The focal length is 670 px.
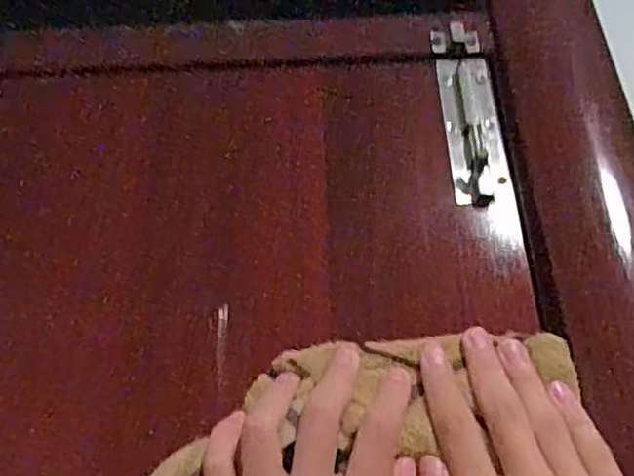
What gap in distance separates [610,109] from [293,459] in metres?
0.300

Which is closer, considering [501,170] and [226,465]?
[226,465]

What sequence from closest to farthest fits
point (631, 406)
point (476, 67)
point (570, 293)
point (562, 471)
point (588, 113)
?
point (562, 471) → point (631, 406) → point (570, 293) → point (588, 113) → point (476, 67)

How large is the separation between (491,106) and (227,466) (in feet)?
0.973

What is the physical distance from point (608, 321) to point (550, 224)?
0.069 metres

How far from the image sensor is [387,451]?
321 mm

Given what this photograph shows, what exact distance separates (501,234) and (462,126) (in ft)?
0.287

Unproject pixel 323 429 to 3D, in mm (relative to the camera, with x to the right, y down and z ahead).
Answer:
(3, 93, 326)

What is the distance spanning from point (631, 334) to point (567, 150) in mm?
127

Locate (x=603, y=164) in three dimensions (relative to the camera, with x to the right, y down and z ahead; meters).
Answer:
(0.176, -0.045, 0.414)

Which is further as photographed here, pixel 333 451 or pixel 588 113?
pixel 588 113

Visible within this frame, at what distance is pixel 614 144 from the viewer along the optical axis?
421 mm

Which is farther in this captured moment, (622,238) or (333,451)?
(622,238)

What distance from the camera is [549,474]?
0.305 meters

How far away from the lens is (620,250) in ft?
1.259

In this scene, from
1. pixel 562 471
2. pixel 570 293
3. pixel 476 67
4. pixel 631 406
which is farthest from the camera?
pixel 476 67

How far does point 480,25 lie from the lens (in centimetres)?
49.5

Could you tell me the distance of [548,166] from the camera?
0.426 meters

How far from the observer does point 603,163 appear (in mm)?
415

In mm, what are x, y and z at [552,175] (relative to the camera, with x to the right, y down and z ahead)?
(147, -39, 422)

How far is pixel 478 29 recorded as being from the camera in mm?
494

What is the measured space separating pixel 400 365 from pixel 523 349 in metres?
0.066

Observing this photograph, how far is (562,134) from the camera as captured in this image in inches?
17.11
